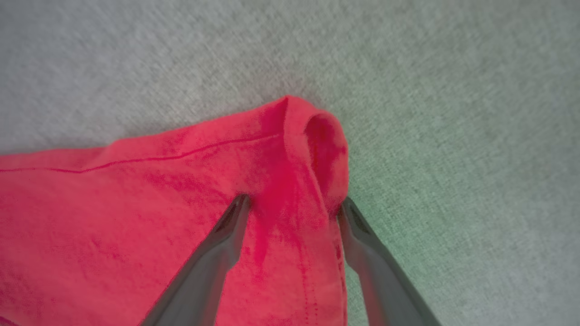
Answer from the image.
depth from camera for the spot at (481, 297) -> 0.12 m
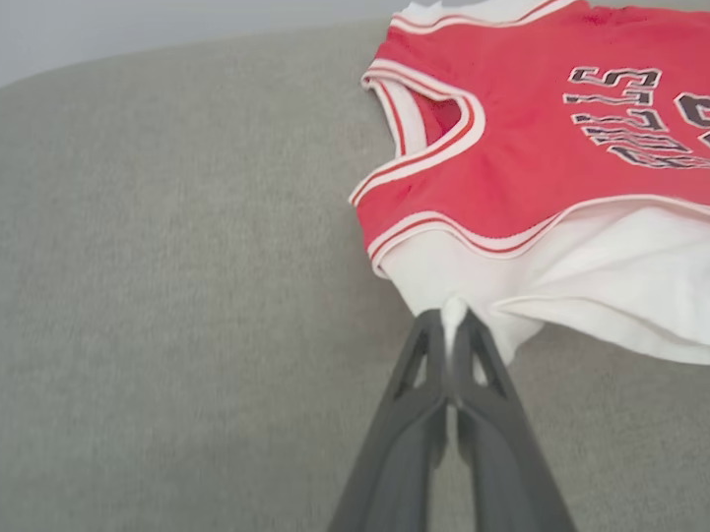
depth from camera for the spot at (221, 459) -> 0.26 m
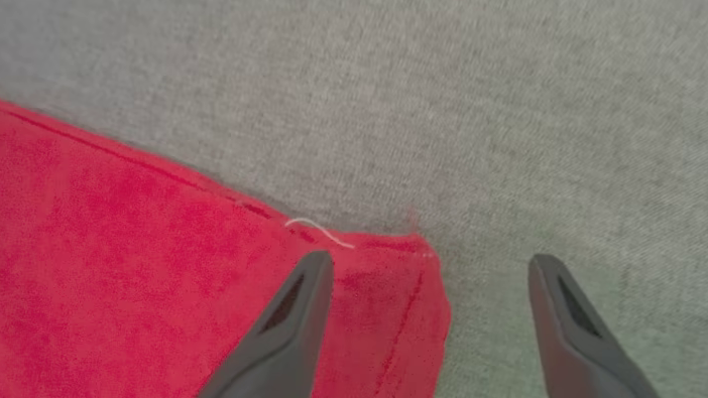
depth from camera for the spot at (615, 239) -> 0.14 m
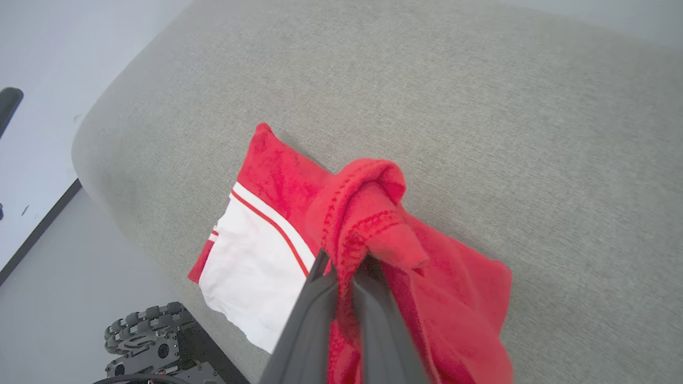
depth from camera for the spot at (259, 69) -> 0.35 m
